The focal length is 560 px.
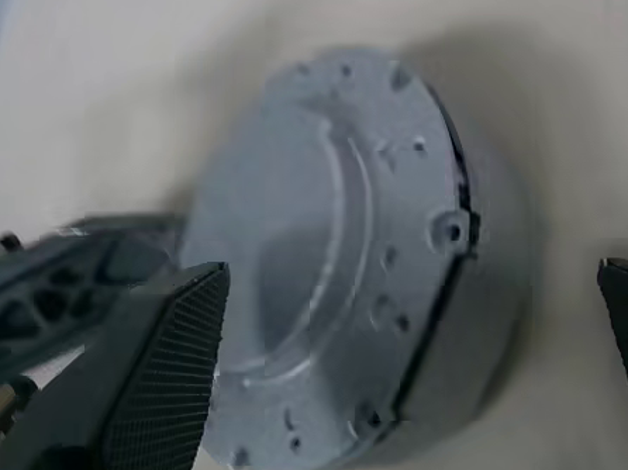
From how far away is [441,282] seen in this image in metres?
0.09

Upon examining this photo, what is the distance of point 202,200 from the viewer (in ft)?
0.48

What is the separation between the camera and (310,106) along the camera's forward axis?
0.12 metres

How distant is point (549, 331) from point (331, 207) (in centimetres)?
4.9

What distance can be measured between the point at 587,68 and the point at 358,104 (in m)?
0.05

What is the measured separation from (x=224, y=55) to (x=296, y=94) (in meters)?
0.11

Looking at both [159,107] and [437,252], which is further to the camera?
[159,107]

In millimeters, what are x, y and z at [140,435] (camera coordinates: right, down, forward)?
(-20, 23, 67)

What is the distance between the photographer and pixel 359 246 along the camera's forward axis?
101 mm

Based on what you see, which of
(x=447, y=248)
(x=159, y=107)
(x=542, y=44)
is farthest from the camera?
(x=159, y=107)

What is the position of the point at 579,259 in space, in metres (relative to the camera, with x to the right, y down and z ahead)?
(0.051, 0.005, 0.104)

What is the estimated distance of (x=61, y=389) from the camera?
6.6 cm

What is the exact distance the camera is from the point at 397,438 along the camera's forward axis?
9.8 cm

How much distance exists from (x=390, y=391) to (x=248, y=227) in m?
0.05

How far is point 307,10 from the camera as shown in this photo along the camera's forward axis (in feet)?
0.63

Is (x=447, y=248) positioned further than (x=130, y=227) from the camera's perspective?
No

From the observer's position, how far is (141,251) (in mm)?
145

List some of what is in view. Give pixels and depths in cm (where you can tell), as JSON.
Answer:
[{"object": "round motor housing", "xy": [476, 332]}, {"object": "lid", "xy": [311, 246], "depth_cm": 10.8}]
